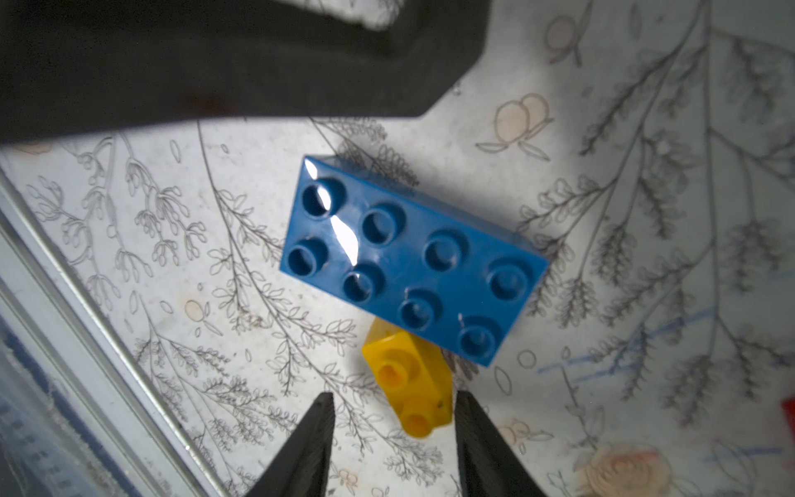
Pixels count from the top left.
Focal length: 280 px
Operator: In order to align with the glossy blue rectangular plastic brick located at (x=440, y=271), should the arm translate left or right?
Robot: The glossy blue rectangular plastic brick located at (x=440, y=271)? right.
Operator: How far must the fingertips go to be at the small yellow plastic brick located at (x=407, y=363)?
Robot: It measures 1.0 inches.
